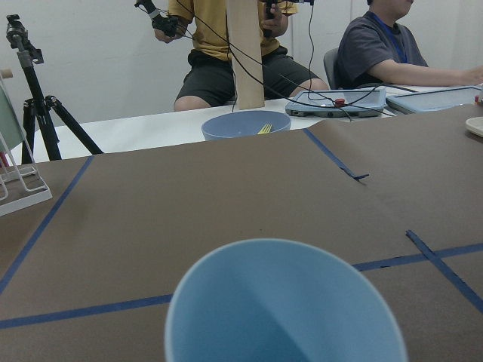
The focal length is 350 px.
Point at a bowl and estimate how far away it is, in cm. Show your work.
Location: (242, 124)
Edge pixels: (201, 129), (289, 117)
Apparent span = sqrt((289 - 201)^2 + (129 - 117)^2) = 89 px
Actual span: about 19.6 cm
Depth = focal length * actual span / apparent span = 350 * 19.6 / 89 = 77.1 cm
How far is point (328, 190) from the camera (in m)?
0.448
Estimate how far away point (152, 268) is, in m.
0.341
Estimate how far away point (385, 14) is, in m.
1.509
